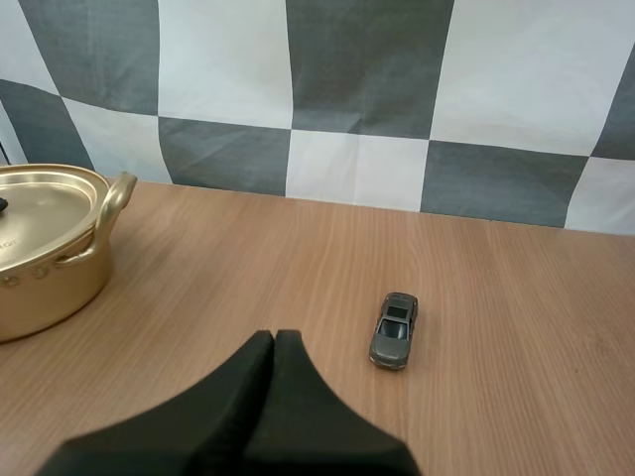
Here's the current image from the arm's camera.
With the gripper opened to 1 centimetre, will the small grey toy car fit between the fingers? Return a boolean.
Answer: False
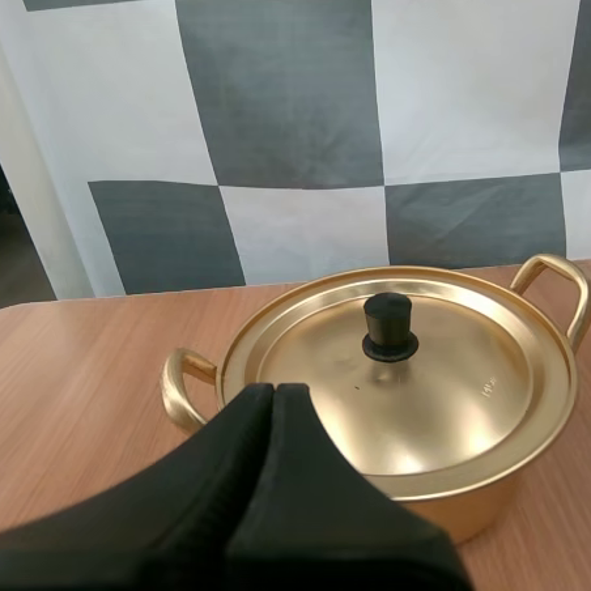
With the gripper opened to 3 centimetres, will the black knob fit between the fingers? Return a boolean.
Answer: True
